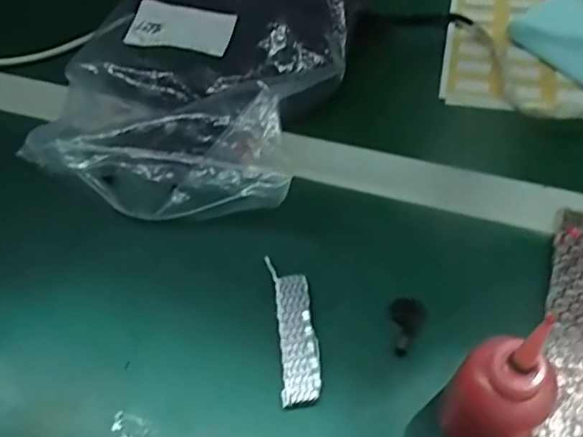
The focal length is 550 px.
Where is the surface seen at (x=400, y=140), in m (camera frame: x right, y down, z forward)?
(0.126, -0.090, 0.628)

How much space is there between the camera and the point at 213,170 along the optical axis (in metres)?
0.450

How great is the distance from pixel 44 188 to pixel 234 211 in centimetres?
17.9

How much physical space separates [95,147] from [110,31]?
11.38 inches

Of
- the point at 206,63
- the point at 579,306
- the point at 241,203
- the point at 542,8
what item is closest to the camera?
the point at 579,306

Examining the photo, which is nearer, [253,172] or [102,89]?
[253,172]

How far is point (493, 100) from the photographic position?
1.847 feet

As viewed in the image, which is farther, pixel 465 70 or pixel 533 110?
pixel 465 70

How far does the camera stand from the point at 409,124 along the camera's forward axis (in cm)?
62.6

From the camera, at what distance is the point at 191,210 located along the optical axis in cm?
49.2

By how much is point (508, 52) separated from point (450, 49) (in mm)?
64

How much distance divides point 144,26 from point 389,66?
263 mm

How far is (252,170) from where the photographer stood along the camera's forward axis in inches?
17.48

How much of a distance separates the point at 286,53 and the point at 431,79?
0.591 feet

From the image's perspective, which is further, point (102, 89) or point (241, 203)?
point (102, 89)

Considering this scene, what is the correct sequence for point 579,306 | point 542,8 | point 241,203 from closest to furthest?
1. point 579,306
2. point 241,203
3. point 542,8

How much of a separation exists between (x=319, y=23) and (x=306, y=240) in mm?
246

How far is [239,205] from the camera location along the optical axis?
48.2cm

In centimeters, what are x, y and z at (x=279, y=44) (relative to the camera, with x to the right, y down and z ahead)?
(-1.1, -17.3, 54.9)

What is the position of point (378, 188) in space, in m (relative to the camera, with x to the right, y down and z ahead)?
(0.081, -0.028, 0.505)

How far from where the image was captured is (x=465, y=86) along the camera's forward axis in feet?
1.860

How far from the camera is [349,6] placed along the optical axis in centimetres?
58.0

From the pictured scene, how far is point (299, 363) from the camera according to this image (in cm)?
41.1
